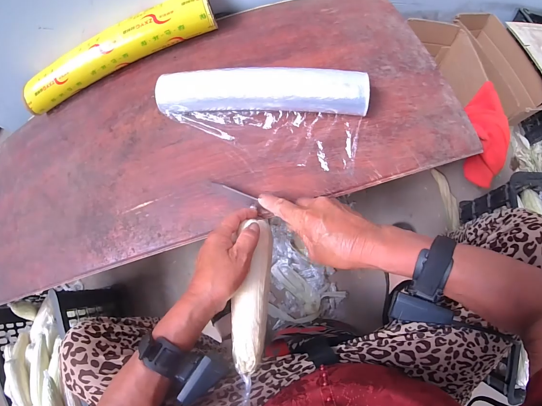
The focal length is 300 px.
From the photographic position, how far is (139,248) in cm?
40.2

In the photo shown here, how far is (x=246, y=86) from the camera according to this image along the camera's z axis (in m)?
0.38

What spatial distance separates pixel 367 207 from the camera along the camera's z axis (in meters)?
0.66

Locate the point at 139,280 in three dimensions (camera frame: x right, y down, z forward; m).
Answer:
(-0.346, 0.199, 0.709)

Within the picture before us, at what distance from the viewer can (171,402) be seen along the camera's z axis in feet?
0.94

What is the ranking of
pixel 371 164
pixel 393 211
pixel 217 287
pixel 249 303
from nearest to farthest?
pixel 217 287, pixel 249 303, pixel 371 164, pixel 393 211

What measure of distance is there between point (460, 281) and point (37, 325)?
796 millimetres

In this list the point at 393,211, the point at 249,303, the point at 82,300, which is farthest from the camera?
the point at 393,211

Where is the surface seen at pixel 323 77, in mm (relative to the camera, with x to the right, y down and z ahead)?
(70, -167, 365)

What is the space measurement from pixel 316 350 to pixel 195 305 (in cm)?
19.5

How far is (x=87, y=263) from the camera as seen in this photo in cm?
40.1

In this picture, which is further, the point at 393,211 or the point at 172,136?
the point at 393,211

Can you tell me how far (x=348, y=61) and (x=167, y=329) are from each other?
1.484ft

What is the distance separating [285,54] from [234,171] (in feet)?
0.72

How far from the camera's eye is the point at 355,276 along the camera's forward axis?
646mm

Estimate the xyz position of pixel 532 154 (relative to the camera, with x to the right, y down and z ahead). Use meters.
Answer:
(0.790, -0.170, 0.628)

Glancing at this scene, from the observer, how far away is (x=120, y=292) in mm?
692

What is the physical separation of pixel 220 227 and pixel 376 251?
0.574 feet

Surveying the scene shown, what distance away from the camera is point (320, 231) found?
0.30 meters

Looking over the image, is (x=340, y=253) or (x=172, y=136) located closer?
(x=340, y=253)

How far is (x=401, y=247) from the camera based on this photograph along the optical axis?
27.3cm

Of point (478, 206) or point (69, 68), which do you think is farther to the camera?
point (478, 206)

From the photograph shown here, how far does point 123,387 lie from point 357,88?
444mm
